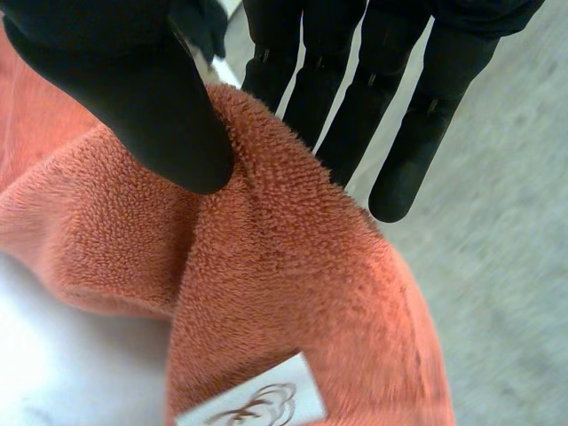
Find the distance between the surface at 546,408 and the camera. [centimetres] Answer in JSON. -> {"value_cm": 42.9}
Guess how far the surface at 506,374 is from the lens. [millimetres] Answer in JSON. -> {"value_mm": 456}
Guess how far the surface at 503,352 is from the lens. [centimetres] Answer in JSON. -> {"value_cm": 46.0}
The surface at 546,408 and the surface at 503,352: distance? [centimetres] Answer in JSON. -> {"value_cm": 7.2}
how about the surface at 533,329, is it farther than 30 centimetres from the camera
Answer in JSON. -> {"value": true}
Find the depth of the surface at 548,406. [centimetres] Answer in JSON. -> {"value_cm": 42.9}
